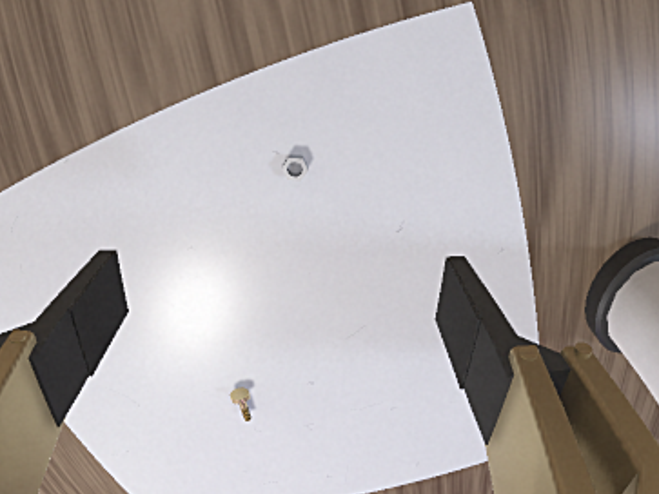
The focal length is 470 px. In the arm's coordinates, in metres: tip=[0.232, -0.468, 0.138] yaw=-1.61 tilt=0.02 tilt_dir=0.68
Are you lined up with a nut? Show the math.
Nut: at (295, 175)
Where the gripper would land: (296, 172)
Offset right in the image ≈ 0.000 m
Offset up in the image ≈ 0.000 m
Image right, in the arm's axes = (cos(yaw), sin(yaw)) = (cos(-1.61), sin(-1.61)) = (-0.039, -0.999)
Image up, in the arm's axes = (-sin(yaw), cos(yaw)) = (0.999, -0.039)
Move = offset right × image right + offset up × image up = 0.000 × (-0.039, -0.999) + 0.000 × (0.999, -0.039) = (0.000, 0.000) m
Goal = tip + move = (0.232, -0.468) + (0.000, 0.000) = (0.232, -0.468) m
Length of the move = √(0.000² + 0.000²) = 0.000 m
Lined up (within 0.02 m)? 0.000 < 0.02, so yes
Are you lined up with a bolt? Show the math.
Bolt: at (240, 398)
Where the gripper would land: (296, 172)
Offset right in the image ≈ -0.040 m
Offset up in the image ≈ -0.162 m
Image right, in the arm's axes = (cos(yaw), sin(yaw)) = (cos(-1.61), sin(-1.61)) = (-0.039, -0.999)
Image up, in the arm's axes = (-sin(yaw), cos(yaw)) = (0.999, -0.039)
Move = offset right × image right + offset up × image up = -0.040 × (-0.039, -0.999) + (-0.162) × (0.999, -0.039) = (-0.160, 0.046) m
Goal = tip + move = (0.232, -0.468) + (-0.160, 0.046) = (0.072, -0.422) m
Length of the move = √((-0.160)² + 0.046²) = 0.166 m
Lined up (within 0.02 m)? 0.166 ≥ 0.02, so no
